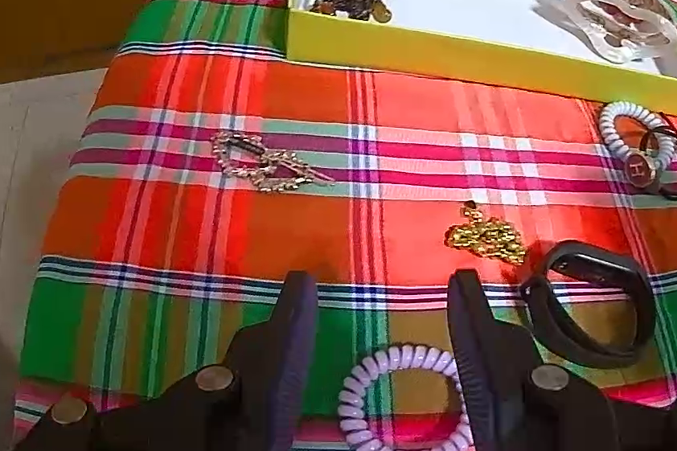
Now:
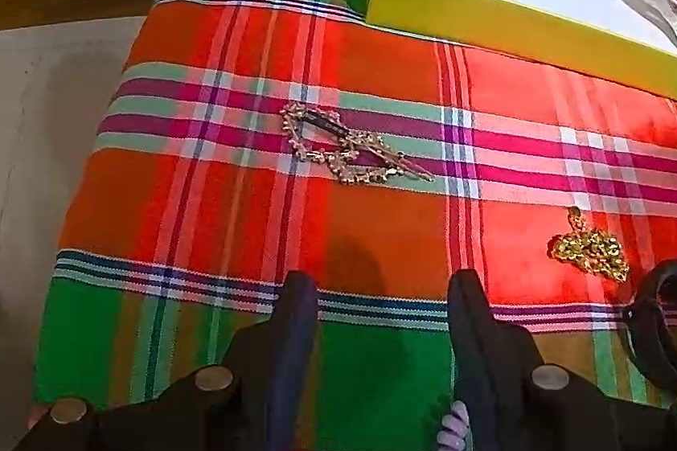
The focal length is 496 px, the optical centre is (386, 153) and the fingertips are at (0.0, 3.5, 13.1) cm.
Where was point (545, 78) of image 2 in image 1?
[451, 92]
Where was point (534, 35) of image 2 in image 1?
[439, 56]
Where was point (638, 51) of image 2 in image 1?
[544, 59]
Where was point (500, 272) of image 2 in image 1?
[397, 259]
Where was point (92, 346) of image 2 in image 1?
[65, 330]
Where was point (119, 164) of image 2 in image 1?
[85, 188]
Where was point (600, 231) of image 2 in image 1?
[496, 220]
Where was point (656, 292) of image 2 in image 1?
[547, 270]
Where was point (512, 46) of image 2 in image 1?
[419, 67]
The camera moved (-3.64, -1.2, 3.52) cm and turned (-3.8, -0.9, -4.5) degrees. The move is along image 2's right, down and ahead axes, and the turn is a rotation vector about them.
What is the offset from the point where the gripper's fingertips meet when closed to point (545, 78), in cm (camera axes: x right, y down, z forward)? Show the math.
In image 1: (451, 92)
Lens distortion: too large to triangulate
Depth ≈ 23.8 cm
Right of the camera ≈ 8.0 cm
Down from the camera ≈ -3.8 cm
From the fingertips = (right, down, depth) - fingertips = (8.0, -3.8, 23.8) - (0.0, 3.5, 13.1) = (8.0, -7.3, 10.7) cm
Between the fingers? no
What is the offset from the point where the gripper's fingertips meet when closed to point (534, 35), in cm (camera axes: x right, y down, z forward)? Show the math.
In image 1: (439, 56)
Lens distortion: too large to triangulate
Depth ≈ 22.8 cm
Right of the camera ≈ 7.2 cm
Down from the camera ≈ -5.7 cm
From the fingertips = (right, down, depth) - fingertips = (7.2, -5.7, 22.8) - (0.0, 3.5, 13.1) = (7.2, -9.2, 9.7) cm
Between the fingers? no
